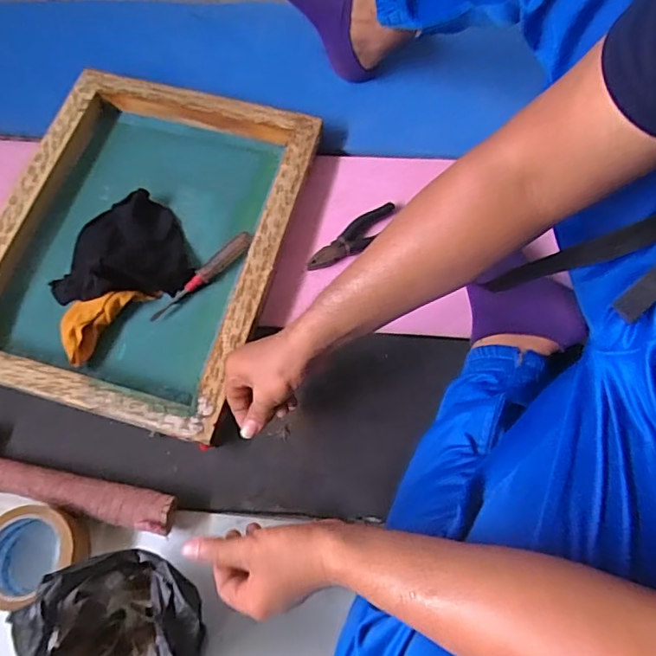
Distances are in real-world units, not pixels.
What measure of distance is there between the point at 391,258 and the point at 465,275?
0.213 feet

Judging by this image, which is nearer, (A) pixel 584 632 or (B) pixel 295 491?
(A) pixel 584 632

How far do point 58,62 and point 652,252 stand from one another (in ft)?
2.935

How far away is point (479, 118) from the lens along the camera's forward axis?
0.743 metres

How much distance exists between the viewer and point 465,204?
0.423 metres

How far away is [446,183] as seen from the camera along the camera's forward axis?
0.435 meters

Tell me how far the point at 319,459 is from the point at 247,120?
0.471 m

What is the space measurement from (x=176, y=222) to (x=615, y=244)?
1.731 ft

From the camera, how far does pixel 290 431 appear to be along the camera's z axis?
63.8 centimetres

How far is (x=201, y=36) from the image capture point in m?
0.851

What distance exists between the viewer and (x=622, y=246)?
0.488 m

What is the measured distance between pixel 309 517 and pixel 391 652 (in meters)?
0.199

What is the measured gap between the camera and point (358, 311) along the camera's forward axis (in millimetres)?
484

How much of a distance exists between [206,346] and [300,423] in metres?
0.155

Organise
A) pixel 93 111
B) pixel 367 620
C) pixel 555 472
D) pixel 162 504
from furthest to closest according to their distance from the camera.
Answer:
pixel 93 111 > pixel 162 504 > pixel 555 472 > pixel 367 620

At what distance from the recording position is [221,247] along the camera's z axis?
2.317 feet

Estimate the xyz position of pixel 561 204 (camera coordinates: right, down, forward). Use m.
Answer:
(0.175, -0.093, 0.401)

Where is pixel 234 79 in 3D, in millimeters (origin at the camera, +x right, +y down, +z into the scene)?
(-145, -384, 824)

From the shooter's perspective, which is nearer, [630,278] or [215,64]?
[630,278]

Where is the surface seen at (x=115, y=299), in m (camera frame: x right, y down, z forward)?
(-0.264, -0.035, 0.663)

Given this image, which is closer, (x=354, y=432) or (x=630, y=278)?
(x=630, y=278)

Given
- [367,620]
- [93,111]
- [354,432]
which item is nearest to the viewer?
[367,620]

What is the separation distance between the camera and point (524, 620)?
13.87 inches
